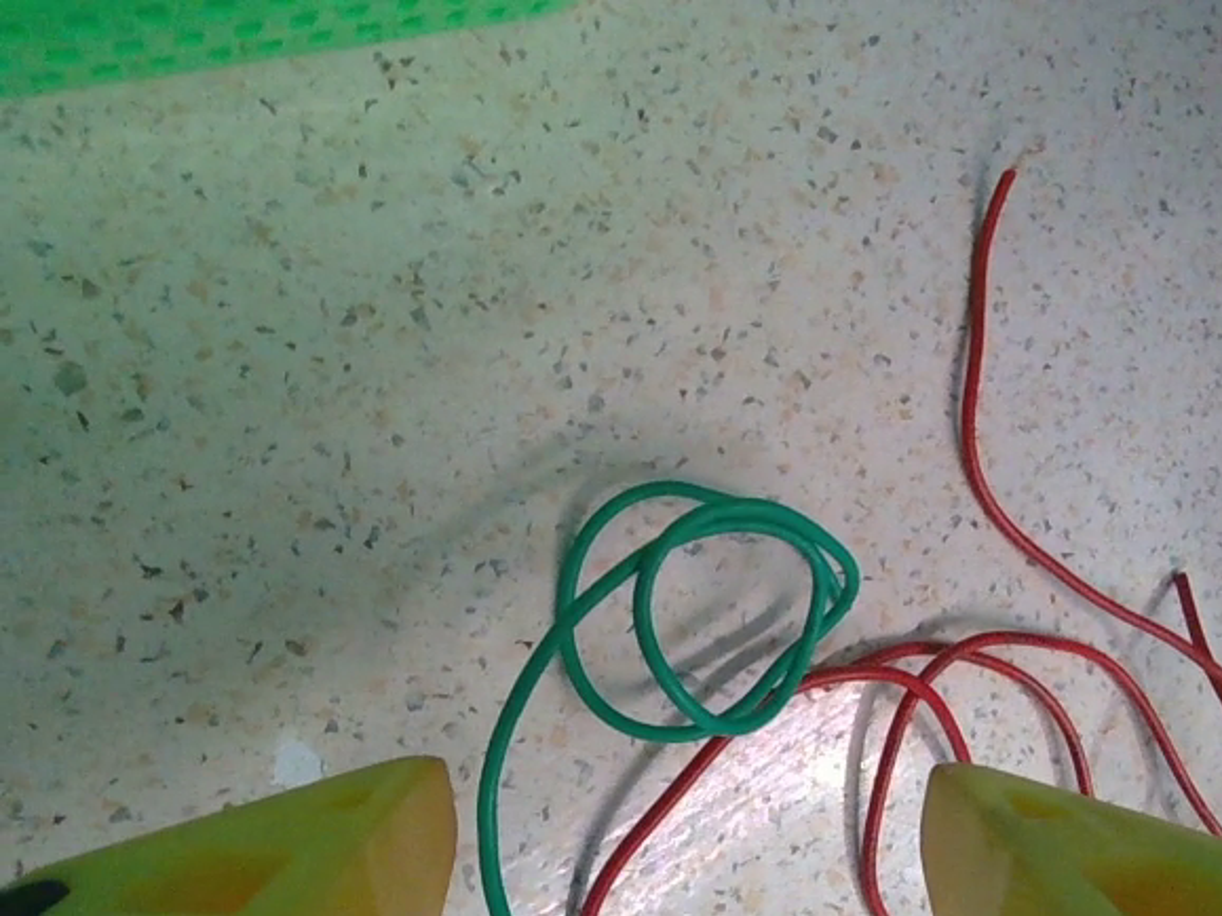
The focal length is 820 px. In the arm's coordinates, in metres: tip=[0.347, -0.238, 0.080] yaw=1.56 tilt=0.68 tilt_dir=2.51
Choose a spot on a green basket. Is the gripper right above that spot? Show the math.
Green basket: pixel (58, 43)
Where the gripper would land: (537, 709)
Error right in the image ≈ -0.075 m
Error up in the image ≈ 0.100 m
Image right, in the arm's axes = (cos(yaw), sin(yaw)) = (cos(1.56), sin(1.56)) = (0.011, 1.000)
Image up, in the arm's axes = (-sin(yaw), cos(yaw)) = (-1.000, 0.011)
Move = error right × image right + error up × image up = -0.075 × (0.011, 1.000) + 0.100 × (-1.000, 0.011) = (-0.101, -0.074) m
Target = tip + move = (0.347, -0.238) + (-0.101, -0.074) = (0.246, -0.312) m
Length of the move = √((-0.101)² + (-0.074)²) = 0.125 m
Lined up (within 0.02 m)? 0.125 ≥ 0.02, so no
